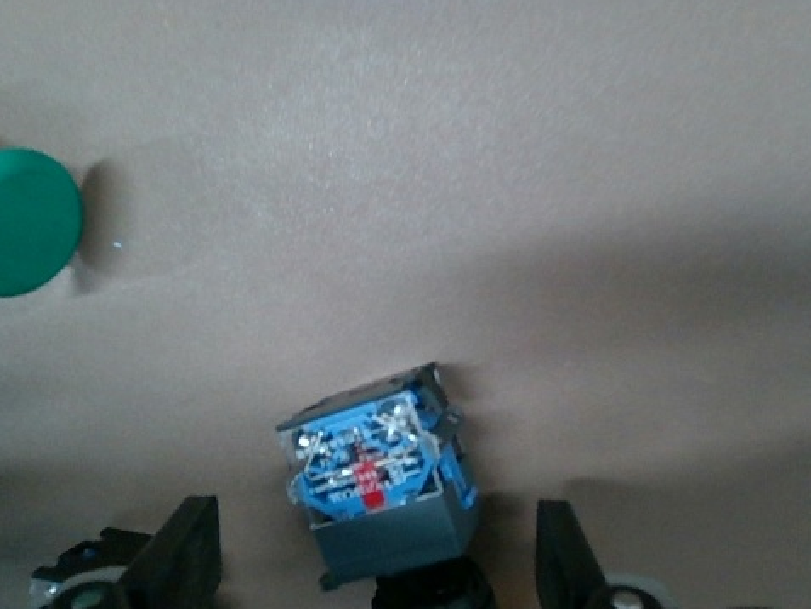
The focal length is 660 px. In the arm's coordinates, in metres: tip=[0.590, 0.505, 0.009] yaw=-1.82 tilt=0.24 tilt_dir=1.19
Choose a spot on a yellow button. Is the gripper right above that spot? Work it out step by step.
Yellow button: pixel (383, 492)
Where the gripper would land: (382, 524)
Error right in the picture ≈ 0.005 m
Error up in the picture ≈ 0.016 m
Picture right, in the arm's axes = (cos(yaw), sin(yaw)) = (cos(-1.82), sin(-1.82)) = (-0.247, -0.969)
Picture up, in the arm's axes = (-sin(yaw), cos(yaw)) = (0.969, -0.247)
Move = error right · picture right + error up · picture up = 0.005 · (-0.247, -0.969) + 0.016 · (0.969, -0.247) = (0.014, -0.009) m
Goal = tip + move = (0.590, 0.505) + (0.014, -0.009) = (0.604, 0.496) m
Length of the move = √(0.014² + (-0.009)²) = 0.017 m
Lined up (within 0.02 m)? 0.017 < 0.02, so yes
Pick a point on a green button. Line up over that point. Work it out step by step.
Green button: pixel (2, 223)
Where the gripper would land: (382, 524)
Error right in the picture ≈ -0.088 m
Error up in the picture ≈ 0.076 m
Picture right, in the arm's axes = (cos(yaw), sin(yaw)) = (cos(-1.82), sin(-1.82)) = (-0.247, -0.969)
Picture up, in the arm's axes = (-sin(yaw), cos(yaw)) = (0.969, -0.247)
Move = error right · picture right + error up · picture up = -0.088 · (-0.247, -0.969) + 0.076 · (0.969, -0.247) = (0.095, 0.066) m
Goal = tip + move = (0.590, 0.505) + (0.095, 0.066) = (0.685, 0.571) m
Length of the move = √(0.095² + 0.066²) = 0.116 m
Lined up already (within 0.02 m)? 0.116 ≥ 0.02, so no
